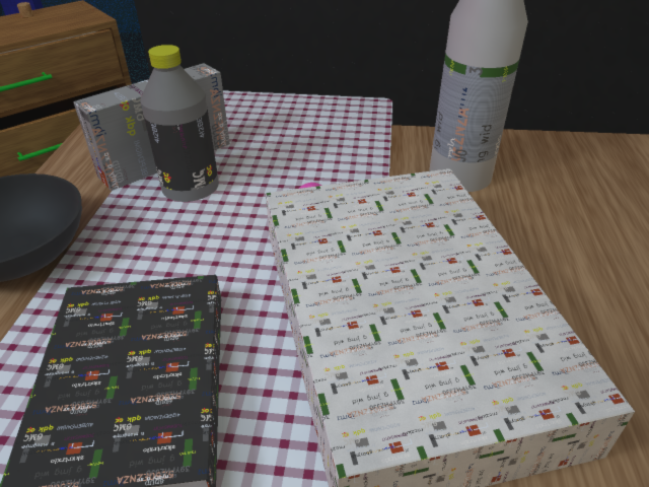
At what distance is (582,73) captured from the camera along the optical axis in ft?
3.171

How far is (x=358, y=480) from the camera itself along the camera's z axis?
0.319m

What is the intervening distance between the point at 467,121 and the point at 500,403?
333 millimetres

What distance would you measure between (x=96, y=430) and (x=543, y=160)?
23.19 inches

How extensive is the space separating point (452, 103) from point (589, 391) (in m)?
0.336

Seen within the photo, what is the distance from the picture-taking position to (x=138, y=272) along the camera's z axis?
0.533 metres

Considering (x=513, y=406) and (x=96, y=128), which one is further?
(x=96, y=128)

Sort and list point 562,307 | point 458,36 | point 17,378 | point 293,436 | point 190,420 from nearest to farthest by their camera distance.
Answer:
1. point 190,420
2. point 293,436
3. point 17,378
4. point 562,307
5. point 458,36

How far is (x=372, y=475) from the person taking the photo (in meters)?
0.319

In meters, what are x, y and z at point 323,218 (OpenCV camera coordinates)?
(0.000, -0.023, 0.501)

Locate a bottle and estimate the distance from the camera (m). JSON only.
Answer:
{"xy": [178, 129], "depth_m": 0.566}

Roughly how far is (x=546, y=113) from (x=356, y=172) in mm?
540

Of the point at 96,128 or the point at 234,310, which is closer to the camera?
the point at 234,310

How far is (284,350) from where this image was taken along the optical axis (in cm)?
45.7

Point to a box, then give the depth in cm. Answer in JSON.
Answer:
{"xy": [430, 340], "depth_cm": 38.9}

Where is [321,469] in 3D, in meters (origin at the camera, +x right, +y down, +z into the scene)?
(-0.002, 0.157, 0.377)

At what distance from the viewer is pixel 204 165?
0.608 meters

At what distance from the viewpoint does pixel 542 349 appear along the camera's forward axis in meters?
0.382

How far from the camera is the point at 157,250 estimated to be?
55.9cm
